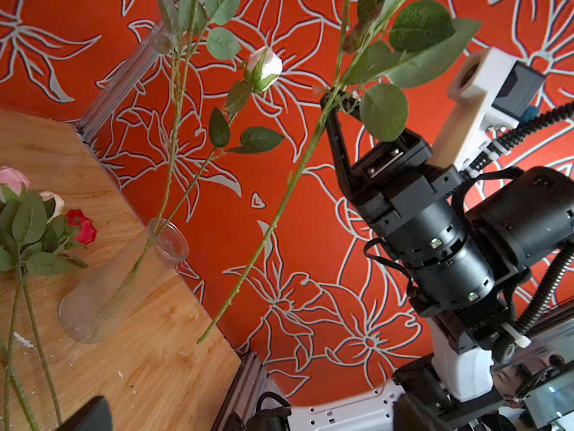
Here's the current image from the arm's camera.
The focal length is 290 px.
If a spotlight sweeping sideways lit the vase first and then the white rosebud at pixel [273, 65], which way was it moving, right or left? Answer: right
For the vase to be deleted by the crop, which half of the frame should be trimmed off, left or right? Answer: left
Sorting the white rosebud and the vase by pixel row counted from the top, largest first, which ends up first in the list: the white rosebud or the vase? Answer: the vase
